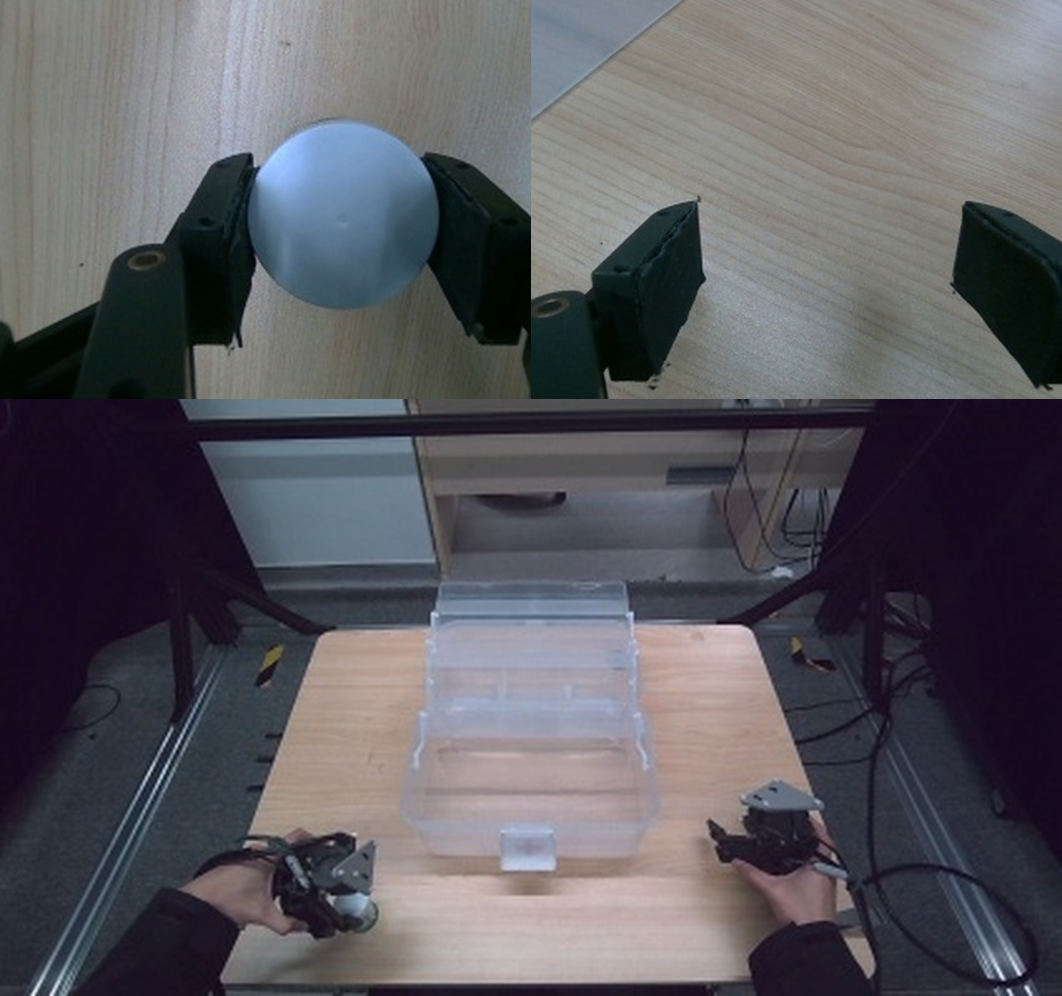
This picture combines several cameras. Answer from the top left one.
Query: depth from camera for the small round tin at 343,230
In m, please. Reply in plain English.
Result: The range from the camera to the small round tin at 343,230 is 0.086 m.
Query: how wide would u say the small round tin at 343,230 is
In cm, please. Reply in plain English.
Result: To fit around the small round tin at 343,230, the fingers should spread 3.9 cm.
